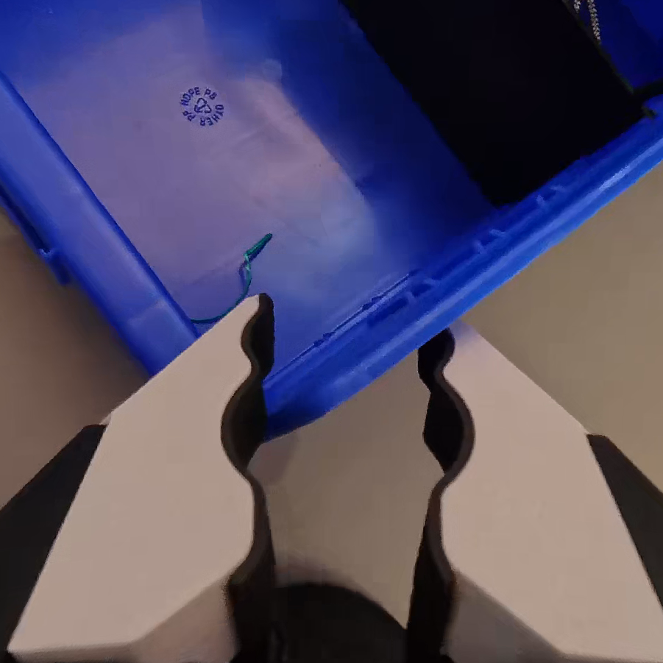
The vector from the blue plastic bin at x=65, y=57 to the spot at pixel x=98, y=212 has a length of 4 inches.
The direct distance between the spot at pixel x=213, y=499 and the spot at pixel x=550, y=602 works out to 2 inches.
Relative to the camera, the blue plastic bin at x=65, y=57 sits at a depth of 8 inches.
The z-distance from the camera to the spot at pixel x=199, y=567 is 3 inches.
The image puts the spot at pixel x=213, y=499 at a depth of 3 inches.
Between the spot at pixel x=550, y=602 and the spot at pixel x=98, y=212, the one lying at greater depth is the spot at pixel x=98, y=212.
